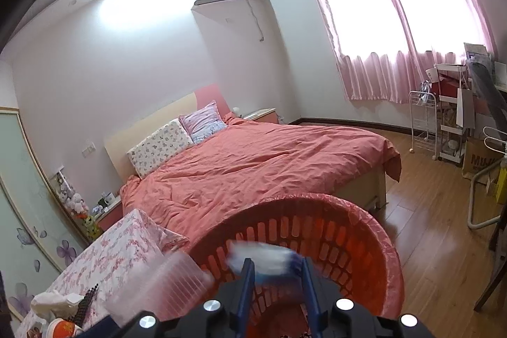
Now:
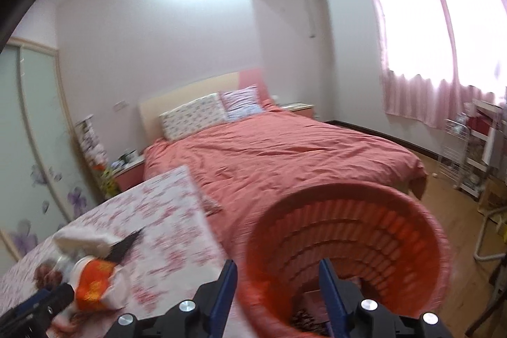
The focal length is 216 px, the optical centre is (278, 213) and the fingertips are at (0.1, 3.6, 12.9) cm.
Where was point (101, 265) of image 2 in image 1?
[66, 325]
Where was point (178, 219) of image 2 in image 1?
[122, 271]
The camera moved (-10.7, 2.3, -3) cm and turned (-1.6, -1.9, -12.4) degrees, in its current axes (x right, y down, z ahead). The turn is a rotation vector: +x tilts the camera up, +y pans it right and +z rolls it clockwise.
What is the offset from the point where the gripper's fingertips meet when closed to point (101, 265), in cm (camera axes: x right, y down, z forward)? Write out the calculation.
In image 1: (66, 325)
Lens distortion: too large to triangulate
Depth by eye ~ 20.8 cm
Right of the camera ~ -23.5 cm
Down from the camera ~ 6.8 cm
From the fingertips = (right, down, depth) - fingertips = (-23.5, 6.8, 20.8) - (0.1, 3.6, 12.9) = (-23.6, 3.2, 7.9) cm
Between the fingers? no
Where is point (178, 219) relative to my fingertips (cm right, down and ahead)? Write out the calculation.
In image 1: (122, 271)
Lens distortion: too large to triangulate
Depth by eye ~ 32.9 cm
Right of the camera ~ -16.4 cm
Down from the camera ~ 0.9 cm
From the fingertips = (right, down, depth) - fingertips = (-16.4, 0.9, 32.9) - (0.1, 3.6, 12.9) = (-16.5, -2.7, 20.0) cm
Between the fingers? no
